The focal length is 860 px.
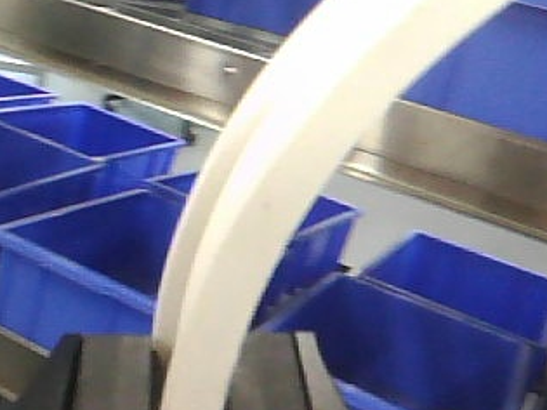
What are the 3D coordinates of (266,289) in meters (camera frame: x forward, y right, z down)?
(1.624, -0.015, 0.156)

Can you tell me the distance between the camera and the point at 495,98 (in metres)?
0.975

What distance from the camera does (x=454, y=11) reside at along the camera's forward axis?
8.4 centimetres

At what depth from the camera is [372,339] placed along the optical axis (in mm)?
1748

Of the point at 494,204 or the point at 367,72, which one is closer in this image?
the point at 367,72

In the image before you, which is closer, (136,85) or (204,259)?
(204,259)

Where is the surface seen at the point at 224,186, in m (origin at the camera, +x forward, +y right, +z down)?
(0.106, -0.006, -0.002)

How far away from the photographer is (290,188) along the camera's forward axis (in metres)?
0.086

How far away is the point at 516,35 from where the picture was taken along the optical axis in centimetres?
96.1

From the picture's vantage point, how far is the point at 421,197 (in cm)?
94.1

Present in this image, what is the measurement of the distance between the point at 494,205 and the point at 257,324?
2.440 feet

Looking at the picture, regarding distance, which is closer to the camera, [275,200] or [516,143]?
[275,200]

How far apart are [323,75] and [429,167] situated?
2.891 feet

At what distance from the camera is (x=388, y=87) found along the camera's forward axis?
3.36 inches

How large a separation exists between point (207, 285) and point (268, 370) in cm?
1.9

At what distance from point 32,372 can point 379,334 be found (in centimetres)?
70.3

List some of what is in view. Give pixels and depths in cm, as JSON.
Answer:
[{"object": "PVC pipe", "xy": [330, 99], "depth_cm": 8.5}]

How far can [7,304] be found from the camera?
4.586 feet
